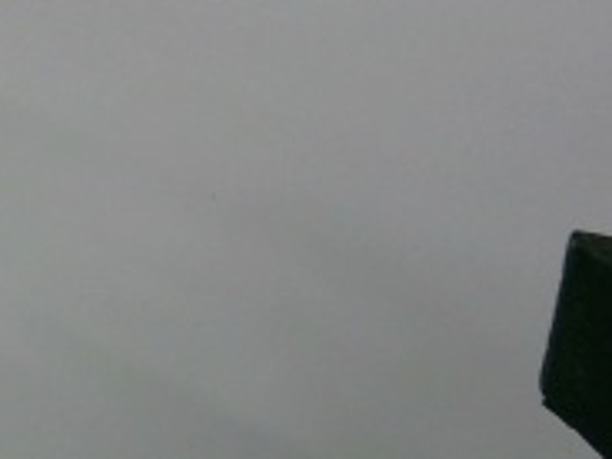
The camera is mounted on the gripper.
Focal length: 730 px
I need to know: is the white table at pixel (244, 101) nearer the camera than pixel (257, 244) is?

No.

